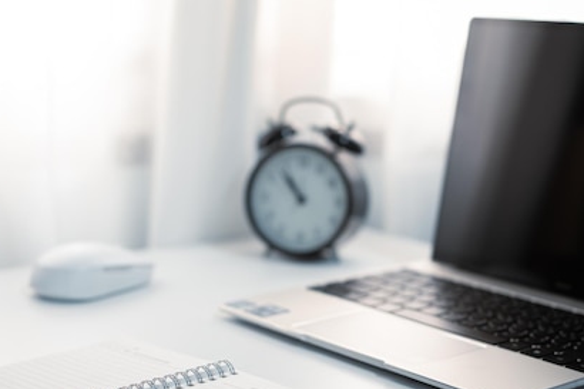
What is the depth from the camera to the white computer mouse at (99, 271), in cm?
121.6
